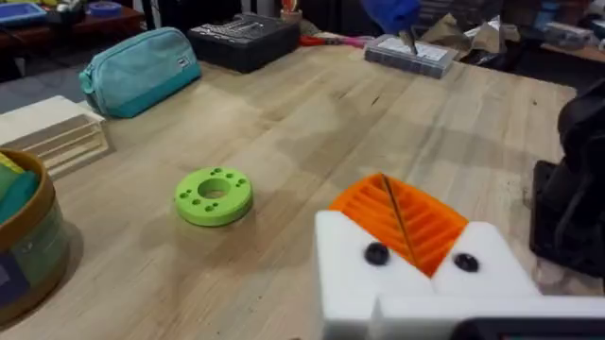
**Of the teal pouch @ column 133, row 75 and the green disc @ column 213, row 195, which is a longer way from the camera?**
Probably the teal pouch.

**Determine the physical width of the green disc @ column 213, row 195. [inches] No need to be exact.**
Maybe 3 in.

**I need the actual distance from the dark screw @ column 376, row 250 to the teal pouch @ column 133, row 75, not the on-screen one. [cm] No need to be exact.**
My estimate is 56 cm.

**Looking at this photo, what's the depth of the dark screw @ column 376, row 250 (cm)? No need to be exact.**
I'd estimate 11 cm.

